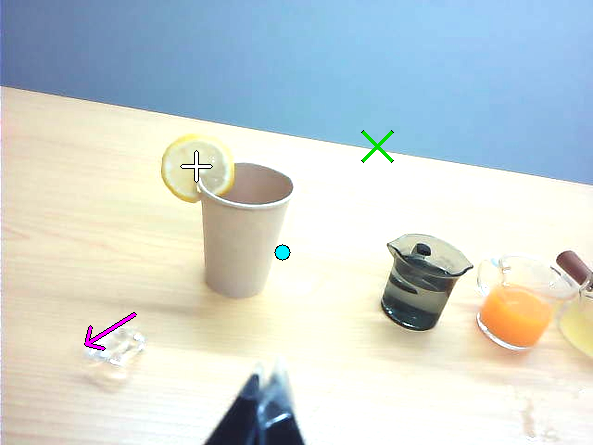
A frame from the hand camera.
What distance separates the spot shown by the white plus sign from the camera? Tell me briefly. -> Looks like 0.304 meters.
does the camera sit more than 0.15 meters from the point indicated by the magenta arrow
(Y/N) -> Y
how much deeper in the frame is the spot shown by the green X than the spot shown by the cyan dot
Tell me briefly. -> Roughly 0.314 meters farther from the camera.
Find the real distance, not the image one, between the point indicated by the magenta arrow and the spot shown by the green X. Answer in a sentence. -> It's about 0.561 meters.
